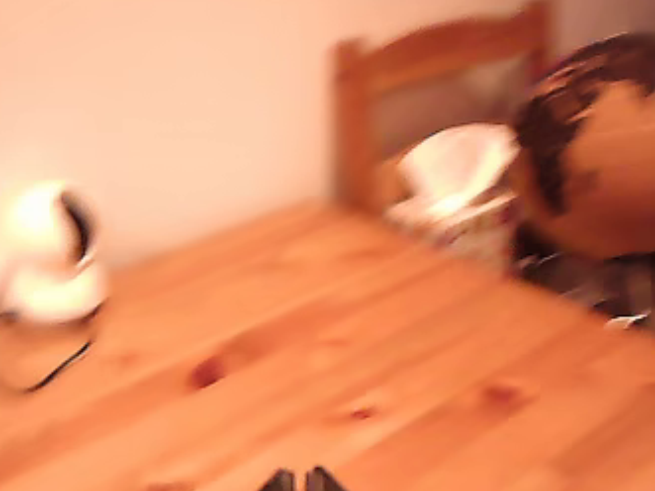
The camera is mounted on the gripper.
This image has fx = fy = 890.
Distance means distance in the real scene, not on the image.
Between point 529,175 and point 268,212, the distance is 32 cm.
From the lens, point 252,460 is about 64 cm away.
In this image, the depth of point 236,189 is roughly 98 cm.
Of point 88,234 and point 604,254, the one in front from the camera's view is point 88,234.
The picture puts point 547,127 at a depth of 107 cm.
